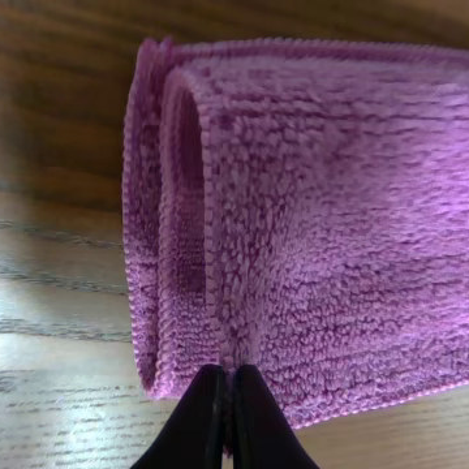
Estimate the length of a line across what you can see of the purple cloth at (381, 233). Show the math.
True size ≈ 12.4 cm
Endpoints: (381, 44), (381, 405)
Apparent size = 405 − 44 = 361 px
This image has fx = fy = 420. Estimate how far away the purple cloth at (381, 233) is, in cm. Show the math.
Depth = focal length × true size / apparent size = 420 × 12.4 / 361 = 14.4 cm
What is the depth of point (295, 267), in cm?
12.5
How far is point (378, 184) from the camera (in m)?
0.130
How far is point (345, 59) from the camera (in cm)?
12.2
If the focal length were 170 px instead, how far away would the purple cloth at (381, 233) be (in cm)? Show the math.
Depth = focal length × true size / apparent size = 170 × 12.4 / 361 = 5.8 cm
